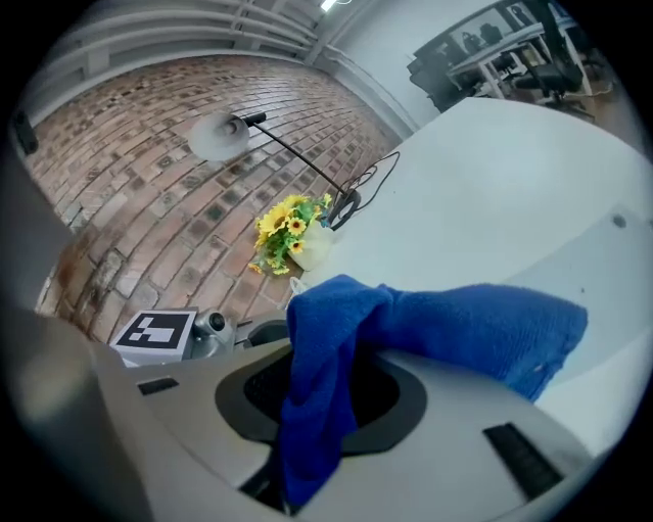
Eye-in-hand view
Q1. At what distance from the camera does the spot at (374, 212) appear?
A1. 11.8 inches

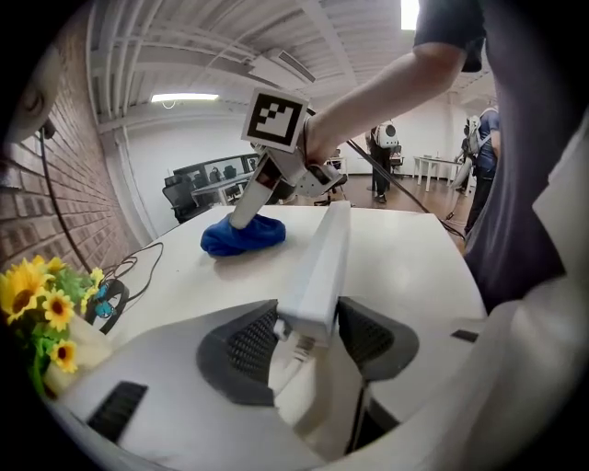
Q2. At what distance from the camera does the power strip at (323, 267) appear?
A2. 4.1 inches

